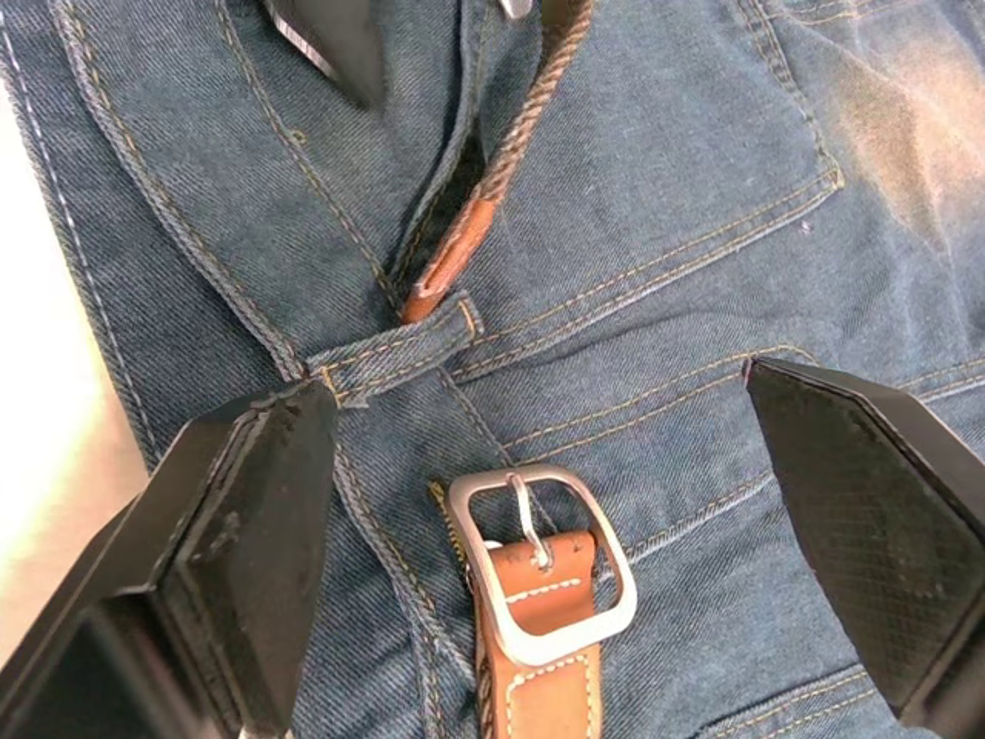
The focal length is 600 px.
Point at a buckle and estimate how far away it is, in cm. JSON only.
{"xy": [531, 650], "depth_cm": 10.8}
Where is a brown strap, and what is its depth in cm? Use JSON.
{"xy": [551, 701], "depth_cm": 11.3}
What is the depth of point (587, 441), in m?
0.146
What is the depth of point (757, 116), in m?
0.192
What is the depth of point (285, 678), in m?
0.068
